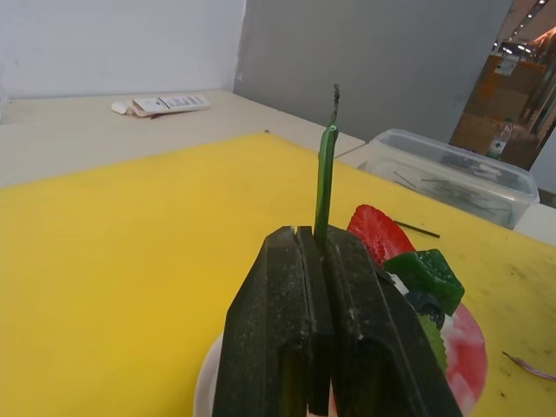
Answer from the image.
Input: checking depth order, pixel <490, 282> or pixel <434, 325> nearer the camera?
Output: Pixel <434, 325>.
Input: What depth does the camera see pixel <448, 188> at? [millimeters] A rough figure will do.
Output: ~425 mm.
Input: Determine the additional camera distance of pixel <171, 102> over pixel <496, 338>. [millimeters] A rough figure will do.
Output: ~372 mm.
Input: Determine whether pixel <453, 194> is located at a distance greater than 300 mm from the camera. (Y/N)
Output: Y.
